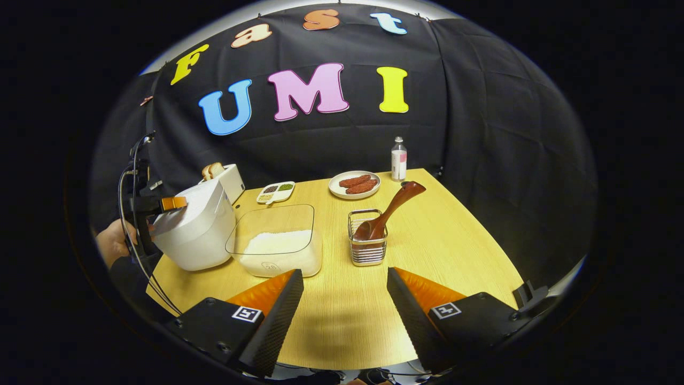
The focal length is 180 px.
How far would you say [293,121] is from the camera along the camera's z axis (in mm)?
703

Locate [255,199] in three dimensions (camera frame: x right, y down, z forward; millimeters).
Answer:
(-392, 14, 695)

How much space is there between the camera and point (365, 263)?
1.103 ft

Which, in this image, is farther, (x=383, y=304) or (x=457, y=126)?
(x=457, y=126)

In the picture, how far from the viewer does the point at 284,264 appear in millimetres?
293

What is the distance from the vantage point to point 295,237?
0.44 m

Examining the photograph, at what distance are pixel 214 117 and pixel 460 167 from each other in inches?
52.91

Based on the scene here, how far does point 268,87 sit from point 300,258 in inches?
31.83

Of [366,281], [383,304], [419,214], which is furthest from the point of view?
[419,214]

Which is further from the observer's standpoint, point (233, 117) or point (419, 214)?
point (233, 117)

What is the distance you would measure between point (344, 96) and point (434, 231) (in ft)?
2.38

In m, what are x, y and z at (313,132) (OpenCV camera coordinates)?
(-0.138, -0.341, 0.750)

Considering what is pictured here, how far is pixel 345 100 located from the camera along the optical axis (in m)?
0.68

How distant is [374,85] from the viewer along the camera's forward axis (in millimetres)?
653

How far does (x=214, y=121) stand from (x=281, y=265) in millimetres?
851

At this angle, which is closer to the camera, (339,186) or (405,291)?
(405,291)

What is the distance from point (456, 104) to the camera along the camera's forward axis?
65.1 centimetres

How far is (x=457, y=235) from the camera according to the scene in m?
0.36

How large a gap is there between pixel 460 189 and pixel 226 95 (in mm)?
1362

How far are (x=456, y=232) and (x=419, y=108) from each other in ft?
2.41

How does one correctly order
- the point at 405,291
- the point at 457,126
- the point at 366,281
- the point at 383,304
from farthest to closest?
the point at 457,126
the point at 366,281
the point at 383,304
the point at 405,291

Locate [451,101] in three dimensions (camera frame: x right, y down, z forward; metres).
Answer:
(0.608, -0.608, 0.670)

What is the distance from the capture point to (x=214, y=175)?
1.887 ft
